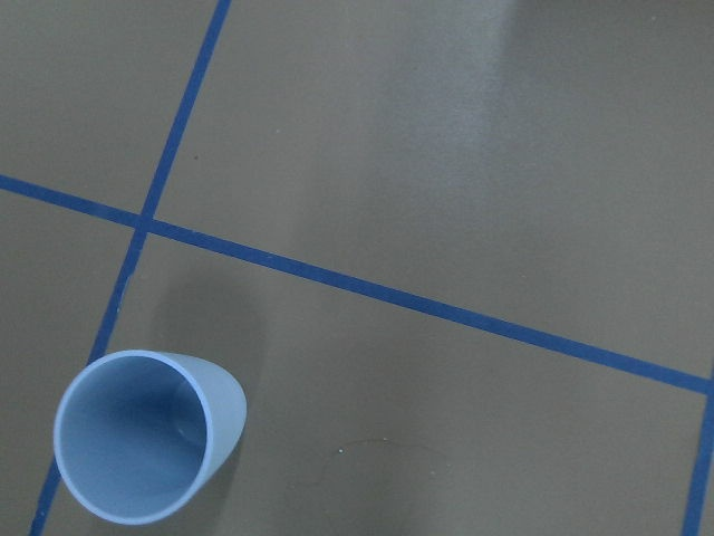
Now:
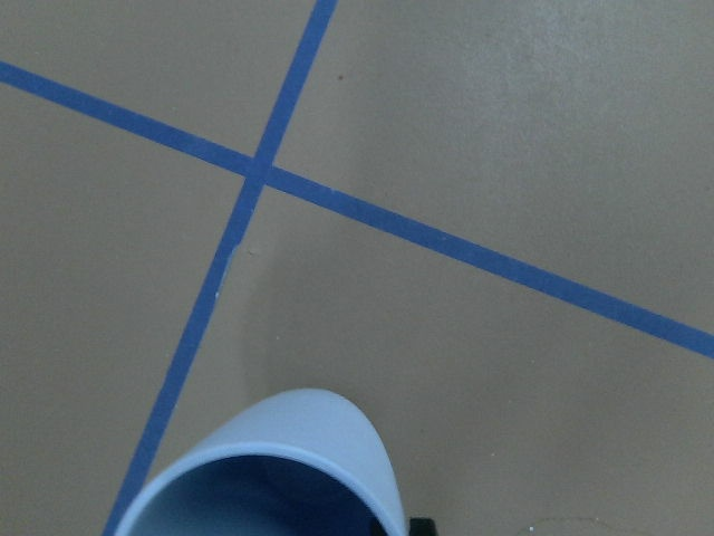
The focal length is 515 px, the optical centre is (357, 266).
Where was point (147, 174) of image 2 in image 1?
[68, 232]
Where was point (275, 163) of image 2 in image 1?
[155, 217]
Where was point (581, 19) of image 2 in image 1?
[350, 109]
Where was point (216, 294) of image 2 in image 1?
[118, 309]
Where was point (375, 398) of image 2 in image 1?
[230, 371]
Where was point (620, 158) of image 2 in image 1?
[382, 196]
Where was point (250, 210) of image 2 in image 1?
[139, 250]
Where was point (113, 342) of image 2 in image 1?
[46, 349]
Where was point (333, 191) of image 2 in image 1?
[194, 233]
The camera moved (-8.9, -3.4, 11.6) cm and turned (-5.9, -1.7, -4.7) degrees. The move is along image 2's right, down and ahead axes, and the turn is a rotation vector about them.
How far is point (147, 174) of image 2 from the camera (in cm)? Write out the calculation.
In image 1: (68, 232)
Lens distortion: small
Without the rotation = (68, 232) rotated by (5.9, 1.7, 4.7) degrees = (90, 156)
Shift in x = 90 − 147 = -57 px
Pixels from centre = 90 − 357 = -267 px
Depth = (focal length × move right − pixels from centre × move ahead) ÷ shift = (515 × (-8.9) − (-267) × 11.6) ÷ (-57) = (-4583.5 − (-3097.2)) ÷ (-57) = -1486.3 ÷ (-57) = 26.1 cm
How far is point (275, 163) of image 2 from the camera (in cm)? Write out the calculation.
In image 1: (155, 217)
Lens distortion: small
Without the rotation = (155, 217) rotated by (5.9, 1.7, 4.7) degrees = (176, 148)
Shift in x = 176 − 275 = -99 px
Pixels from centre = 176 − 357 = -181 px
Depth = (focal length × move right − pixels from centre × move ahead) ÷ shift = (515 × (-8.9) − (-181) × 11.6) ÷ (-99) = (-4583.5 − (-2099.6)) ÷ (-99) = -2483.9 ÷ (-99) = 25.1 cm
